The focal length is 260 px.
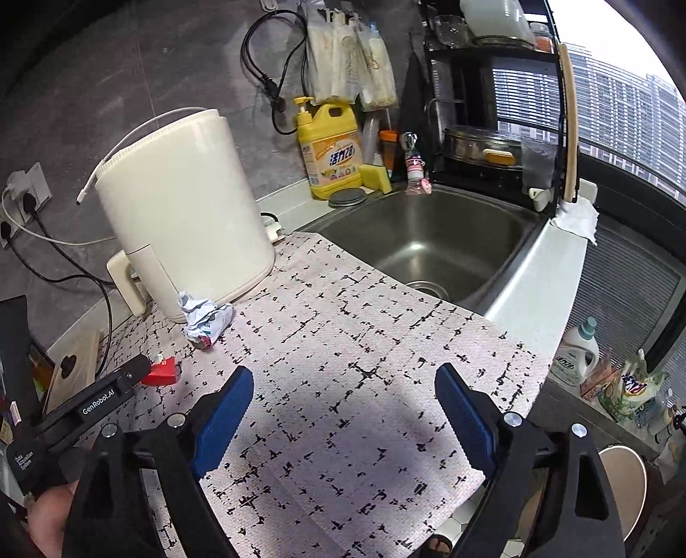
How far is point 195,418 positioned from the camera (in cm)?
7.3

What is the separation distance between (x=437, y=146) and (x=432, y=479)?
63.3cm

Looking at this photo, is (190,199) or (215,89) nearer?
(190,199)

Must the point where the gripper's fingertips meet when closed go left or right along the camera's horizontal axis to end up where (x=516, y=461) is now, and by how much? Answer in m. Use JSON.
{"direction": "right", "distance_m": 0.048}

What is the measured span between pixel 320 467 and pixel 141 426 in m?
0.226

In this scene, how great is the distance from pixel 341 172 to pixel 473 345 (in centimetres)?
48.1

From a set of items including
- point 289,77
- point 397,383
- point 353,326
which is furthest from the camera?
point 289,77

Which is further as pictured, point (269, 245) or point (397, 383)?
point (269, 245)

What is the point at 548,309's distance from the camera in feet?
0.778

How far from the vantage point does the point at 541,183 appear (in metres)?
0.367

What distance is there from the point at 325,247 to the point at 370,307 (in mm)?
140

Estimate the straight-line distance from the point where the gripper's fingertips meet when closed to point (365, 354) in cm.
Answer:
12.5

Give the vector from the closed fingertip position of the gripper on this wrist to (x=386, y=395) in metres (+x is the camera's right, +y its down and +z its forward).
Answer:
(0.036, 0.050, 0.084)

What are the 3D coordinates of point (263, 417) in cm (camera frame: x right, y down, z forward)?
(-7.3, 11.4, 21.8)

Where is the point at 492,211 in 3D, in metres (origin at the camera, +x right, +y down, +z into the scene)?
(0.299, -0.166, 0.446)

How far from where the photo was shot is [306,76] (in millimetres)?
440

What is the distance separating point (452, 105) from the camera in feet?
1.759

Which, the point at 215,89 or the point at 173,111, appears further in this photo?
the point at 215,89

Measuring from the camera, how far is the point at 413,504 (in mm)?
138

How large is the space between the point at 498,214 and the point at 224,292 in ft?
1.645

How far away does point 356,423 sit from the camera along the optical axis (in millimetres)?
200

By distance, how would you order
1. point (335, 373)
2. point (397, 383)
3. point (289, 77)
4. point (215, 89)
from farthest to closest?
1. point (289, 77)
2. point (215, 89)
3. point (335, 373)
4. point (397, 383)

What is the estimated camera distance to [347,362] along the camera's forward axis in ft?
0.816

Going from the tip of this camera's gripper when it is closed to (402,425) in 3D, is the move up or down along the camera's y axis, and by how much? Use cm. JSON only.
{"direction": "down", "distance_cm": 6.8}

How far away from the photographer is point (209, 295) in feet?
1.050

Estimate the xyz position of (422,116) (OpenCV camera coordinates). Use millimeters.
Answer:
(196, -436, 515)

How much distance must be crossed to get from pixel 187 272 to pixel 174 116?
0.345m
